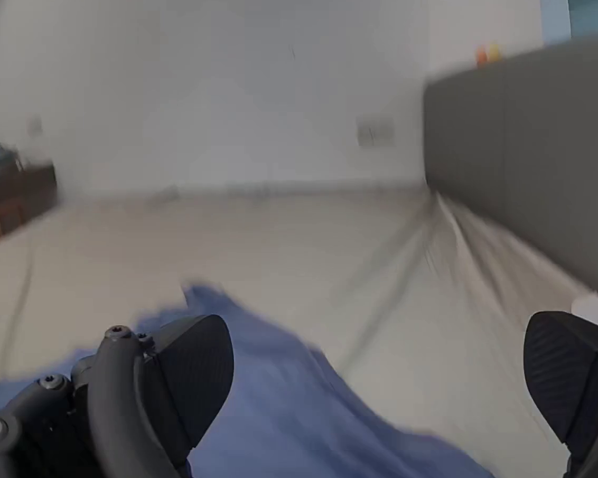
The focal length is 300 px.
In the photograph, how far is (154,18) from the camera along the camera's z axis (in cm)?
118.0

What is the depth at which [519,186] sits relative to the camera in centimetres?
59.4

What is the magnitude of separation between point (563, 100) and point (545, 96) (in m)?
0.06

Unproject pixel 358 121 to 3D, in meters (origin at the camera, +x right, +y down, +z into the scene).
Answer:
(0.273, -0.556, 1.329)

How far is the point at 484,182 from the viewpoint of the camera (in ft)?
2.54

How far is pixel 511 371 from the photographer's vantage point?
0.32m

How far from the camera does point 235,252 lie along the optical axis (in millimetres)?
808

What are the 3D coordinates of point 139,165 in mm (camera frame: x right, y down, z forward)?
(-891, -351, 1502)

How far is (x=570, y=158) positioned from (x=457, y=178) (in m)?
0.60

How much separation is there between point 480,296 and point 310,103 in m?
1.16

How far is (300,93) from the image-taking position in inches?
51.15

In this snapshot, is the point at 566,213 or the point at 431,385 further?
the point at 566,213

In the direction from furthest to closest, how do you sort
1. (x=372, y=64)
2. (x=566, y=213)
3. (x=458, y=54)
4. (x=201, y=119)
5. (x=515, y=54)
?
(x=201, y=119)
(x=372, y=64)
(x=458, y=54)
(x=515, y=54)
(x=566, y=213)

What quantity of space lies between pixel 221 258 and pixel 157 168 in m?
1.00

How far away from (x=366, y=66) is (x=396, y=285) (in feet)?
3.65

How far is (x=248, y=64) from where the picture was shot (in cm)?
126.0

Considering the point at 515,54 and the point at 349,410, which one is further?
the point at 515,54

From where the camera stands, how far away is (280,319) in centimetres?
53.1

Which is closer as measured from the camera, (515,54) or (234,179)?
(515,54)

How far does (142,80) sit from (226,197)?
0.80 m

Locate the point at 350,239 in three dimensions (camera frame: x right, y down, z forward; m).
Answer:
(0.135, 0.002, 0.791)

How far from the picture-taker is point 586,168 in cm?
35.6

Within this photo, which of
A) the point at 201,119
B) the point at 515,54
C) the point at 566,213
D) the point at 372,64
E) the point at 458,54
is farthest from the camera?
the point at 201,119
